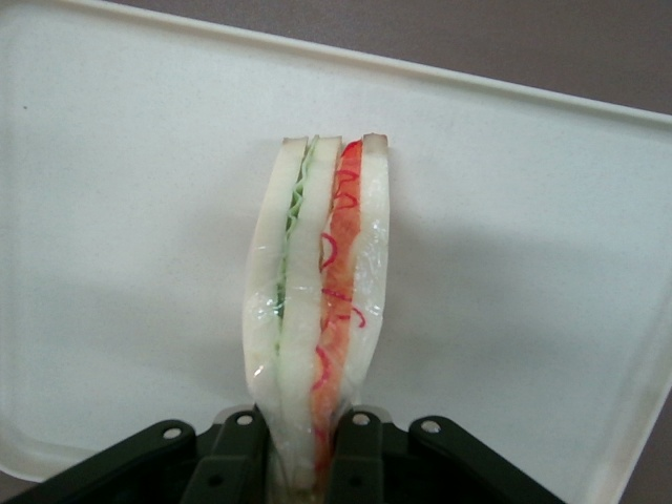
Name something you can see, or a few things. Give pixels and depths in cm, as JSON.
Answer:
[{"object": "beige tray", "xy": [126, 263], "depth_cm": 21.9}, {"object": "sandwich", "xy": [318, 305], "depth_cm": 12.4}]

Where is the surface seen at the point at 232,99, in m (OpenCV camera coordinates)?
(-0.052, -0.077, 0.197)

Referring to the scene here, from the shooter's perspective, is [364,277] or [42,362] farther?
[42,362]

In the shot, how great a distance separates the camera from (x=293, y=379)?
119 millimetres

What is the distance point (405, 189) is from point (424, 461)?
133mm

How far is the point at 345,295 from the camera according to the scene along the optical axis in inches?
4.97

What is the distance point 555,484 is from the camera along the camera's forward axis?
0.25m

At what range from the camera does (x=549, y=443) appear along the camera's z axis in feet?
0.78

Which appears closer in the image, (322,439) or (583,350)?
(322,439)

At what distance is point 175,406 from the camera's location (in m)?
0.24

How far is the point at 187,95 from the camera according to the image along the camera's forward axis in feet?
0.65

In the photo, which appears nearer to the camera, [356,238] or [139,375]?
[356,238]

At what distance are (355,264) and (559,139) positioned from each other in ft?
0.44

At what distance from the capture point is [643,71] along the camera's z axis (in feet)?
0.62

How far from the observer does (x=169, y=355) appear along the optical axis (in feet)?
0.76

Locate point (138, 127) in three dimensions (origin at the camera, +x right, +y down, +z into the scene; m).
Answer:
(-0.100, -0.065, 0.201)

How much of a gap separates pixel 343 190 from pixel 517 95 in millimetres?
110

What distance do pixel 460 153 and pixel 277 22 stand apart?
10.7 cm
